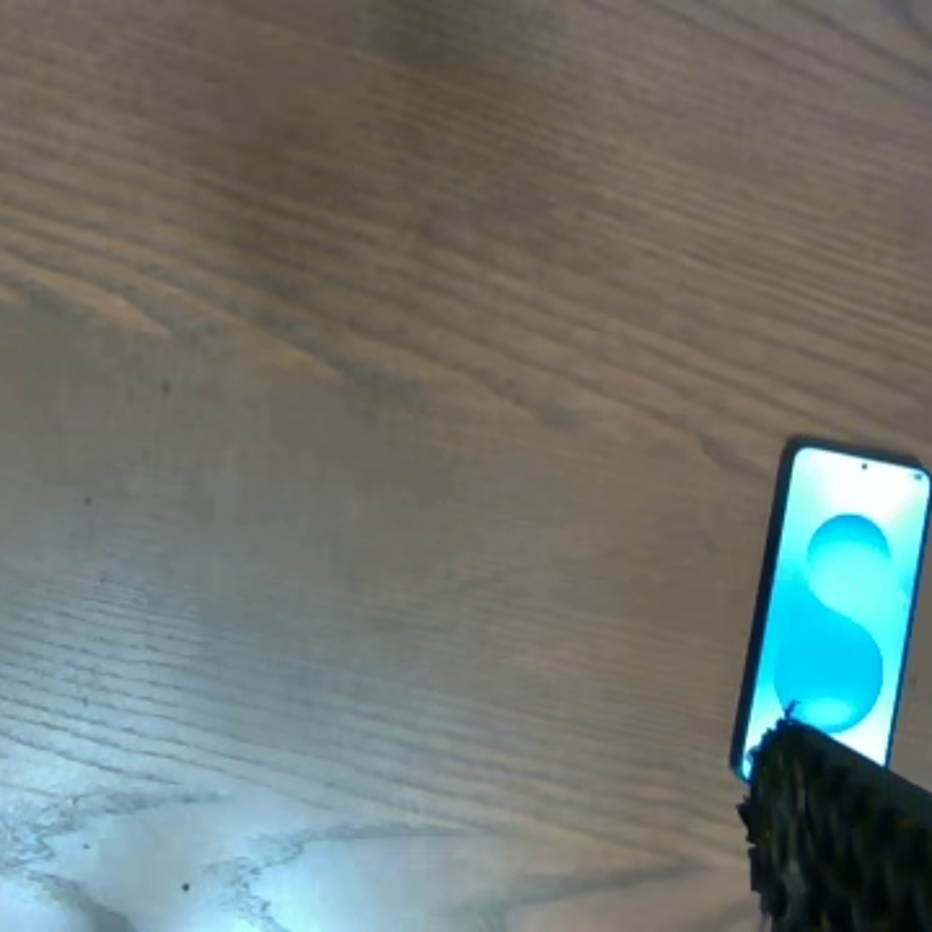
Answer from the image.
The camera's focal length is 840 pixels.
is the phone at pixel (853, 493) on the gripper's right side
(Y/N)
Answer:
Y.
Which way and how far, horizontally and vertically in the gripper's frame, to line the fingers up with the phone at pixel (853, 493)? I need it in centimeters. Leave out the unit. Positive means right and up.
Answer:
(22.8, -10.9)
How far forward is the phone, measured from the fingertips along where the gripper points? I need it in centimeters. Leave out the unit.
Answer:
27.3
